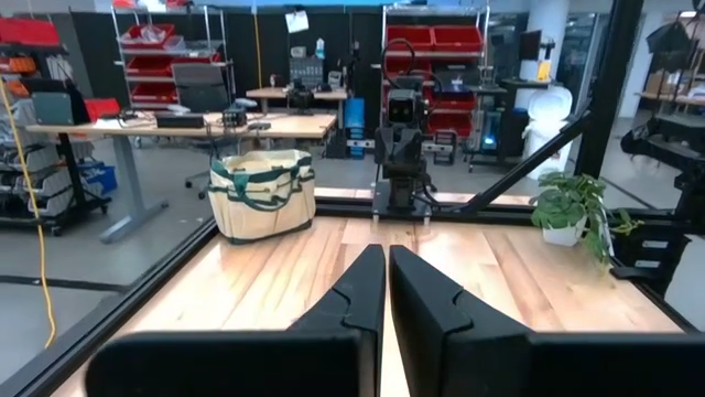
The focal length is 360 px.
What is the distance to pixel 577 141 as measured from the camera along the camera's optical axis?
2.571 feet

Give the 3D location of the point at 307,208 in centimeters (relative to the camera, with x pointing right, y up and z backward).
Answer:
(-9.4, -1.4, -70.8)

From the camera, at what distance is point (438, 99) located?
4357 mm

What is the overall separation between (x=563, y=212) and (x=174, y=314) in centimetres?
63.1

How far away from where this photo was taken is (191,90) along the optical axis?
10.685 feet

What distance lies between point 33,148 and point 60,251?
71.0cm

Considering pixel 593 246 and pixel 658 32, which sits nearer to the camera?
pixel 593 246

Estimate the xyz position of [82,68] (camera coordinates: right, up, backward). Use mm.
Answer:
(-3722, 1805, -4795)

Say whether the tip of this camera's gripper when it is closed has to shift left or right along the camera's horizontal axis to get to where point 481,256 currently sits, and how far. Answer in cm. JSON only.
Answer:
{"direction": "right", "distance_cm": 21.7}

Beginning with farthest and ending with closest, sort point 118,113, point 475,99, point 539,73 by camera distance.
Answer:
1. point 475,99
2. point 539,73
3. point 118,113

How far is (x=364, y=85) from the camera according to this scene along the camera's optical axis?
4851mm

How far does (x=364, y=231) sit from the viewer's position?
0.729m

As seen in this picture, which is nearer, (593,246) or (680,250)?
(593,246)

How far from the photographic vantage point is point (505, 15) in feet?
14.709

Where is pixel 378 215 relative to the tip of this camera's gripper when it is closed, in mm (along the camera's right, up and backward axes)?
(39, -11, -654)

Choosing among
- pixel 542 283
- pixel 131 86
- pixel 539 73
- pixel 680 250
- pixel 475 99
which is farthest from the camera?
pixel 131 86

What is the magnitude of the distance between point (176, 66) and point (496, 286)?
3482 millimetres

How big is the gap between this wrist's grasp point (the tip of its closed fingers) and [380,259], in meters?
0.019

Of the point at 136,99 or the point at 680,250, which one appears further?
the point at 136,99

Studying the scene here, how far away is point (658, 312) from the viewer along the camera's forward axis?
1.624ft

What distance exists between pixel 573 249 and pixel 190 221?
270.5 cm

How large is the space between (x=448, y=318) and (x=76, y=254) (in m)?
2.875

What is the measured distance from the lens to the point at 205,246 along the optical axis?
0.658 metres

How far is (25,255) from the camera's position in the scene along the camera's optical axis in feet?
7.366

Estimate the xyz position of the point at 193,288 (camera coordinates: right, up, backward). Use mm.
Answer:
(-245, -131, -536)

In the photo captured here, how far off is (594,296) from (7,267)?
115.50 inches

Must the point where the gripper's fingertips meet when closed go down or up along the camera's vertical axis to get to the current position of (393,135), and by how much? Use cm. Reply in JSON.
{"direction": "up", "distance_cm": 12.5}
